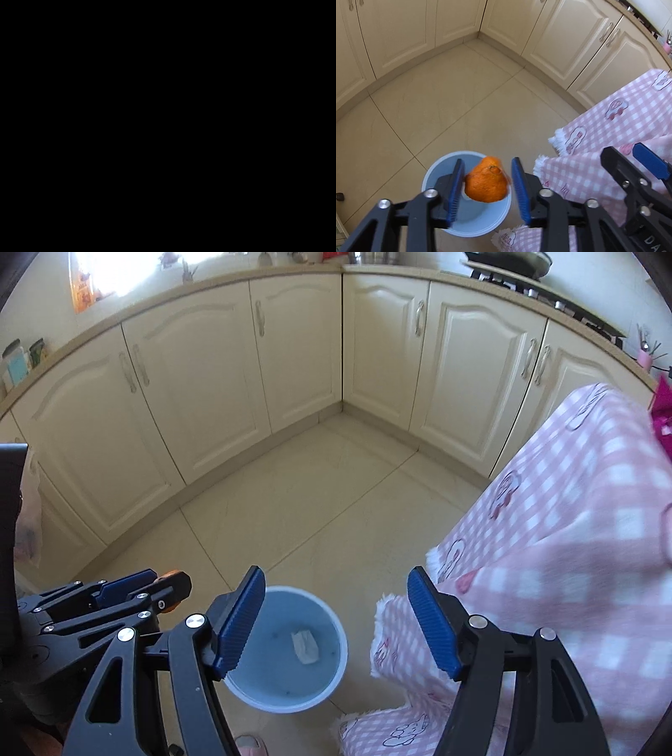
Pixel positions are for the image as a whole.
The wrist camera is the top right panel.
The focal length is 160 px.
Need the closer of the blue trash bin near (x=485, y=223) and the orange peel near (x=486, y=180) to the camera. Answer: The orange peel.
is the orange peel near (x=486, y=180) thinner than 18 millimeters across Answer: Nope.
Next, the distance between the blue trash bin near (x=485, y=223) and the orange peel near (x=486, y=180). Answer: 406 millimeters.
